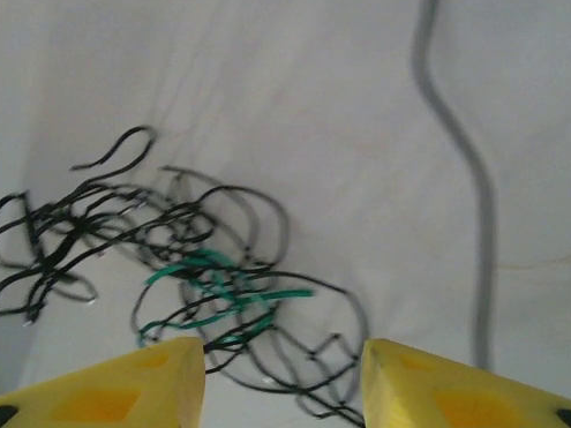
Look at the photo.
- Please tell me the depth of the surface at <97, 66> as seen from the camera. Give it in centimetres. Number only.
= 27.9
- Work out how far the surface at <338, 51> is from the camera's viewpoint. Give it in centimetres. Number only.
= 17.8
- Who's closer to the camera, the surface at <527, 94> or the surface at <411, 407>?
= surface at <411, 407>
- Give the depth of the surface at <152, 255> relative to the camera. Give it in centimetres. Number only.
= 25.5
